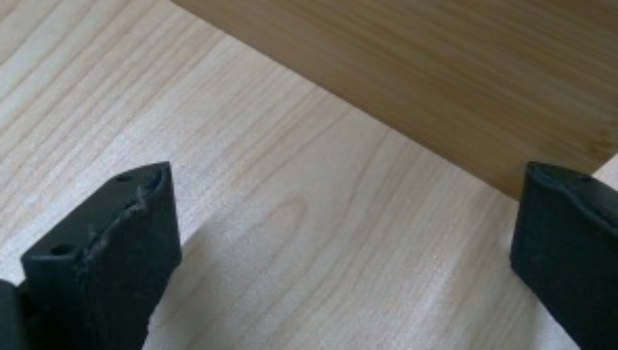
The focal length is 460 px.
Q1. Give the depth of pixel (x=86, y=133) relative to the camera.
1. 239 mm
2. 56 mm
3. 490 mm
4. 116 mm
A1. 4

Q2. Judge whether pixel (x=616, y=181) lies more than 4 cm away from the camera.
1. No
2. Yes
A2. 2

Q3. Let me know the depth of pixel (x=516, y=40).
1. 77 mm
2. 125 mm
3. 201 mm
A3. 1

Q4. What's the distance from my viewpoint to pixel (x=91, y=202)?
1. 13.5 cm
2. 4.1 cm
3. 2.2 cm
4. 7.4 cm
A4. 4

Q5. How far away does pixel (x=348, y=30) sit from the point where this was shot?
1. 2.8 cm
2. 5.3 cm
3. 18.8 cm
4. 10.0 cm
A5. 4

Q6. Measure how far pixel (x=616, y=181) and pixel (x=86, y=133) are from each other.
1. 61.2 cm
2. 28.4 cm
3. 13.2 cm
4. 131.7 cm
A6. 3

